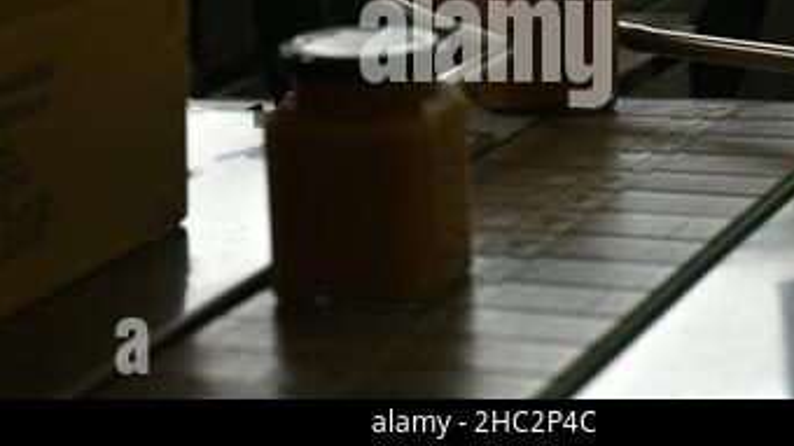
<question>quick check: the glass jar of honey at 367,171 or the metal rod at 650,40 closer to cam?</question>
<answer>the glass jar of honey</answer>
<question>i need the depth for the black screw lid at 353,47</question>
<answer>1.30 meters</answer>
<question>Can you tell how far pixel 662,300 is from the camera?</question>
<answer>1.34 meters</answer>
